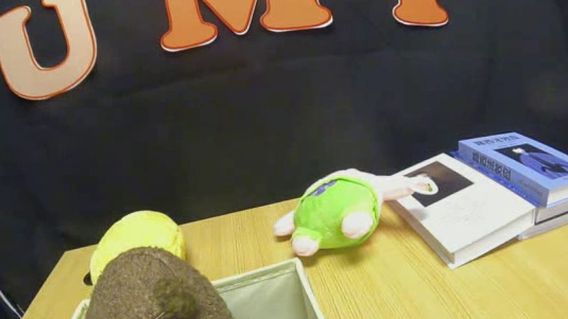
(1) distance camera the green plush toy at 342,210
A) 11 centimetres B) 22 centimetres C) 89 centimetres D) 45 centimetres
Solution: D
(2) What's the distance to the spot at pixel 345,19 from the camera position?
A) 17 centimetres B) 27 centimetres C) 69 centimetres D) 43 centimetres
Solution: C
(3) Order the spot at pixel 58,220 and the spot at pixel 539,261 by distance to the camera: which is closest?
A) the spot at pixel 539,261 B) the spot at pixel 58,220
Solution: A
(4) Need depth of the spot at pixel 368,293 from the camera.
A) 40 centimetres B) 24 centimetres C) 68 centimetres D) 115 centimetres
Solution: A
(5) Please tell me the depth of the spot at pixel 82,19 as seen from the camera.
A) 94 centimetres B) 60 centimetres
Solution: B
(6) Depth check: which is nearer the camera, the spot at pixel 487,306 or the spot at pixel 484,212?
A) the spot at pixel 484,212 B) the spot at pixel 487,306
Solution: B
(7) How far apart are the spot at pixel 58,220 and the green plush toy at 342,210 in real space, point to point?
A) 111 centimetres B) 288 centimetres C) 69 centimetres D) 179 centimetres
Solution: C
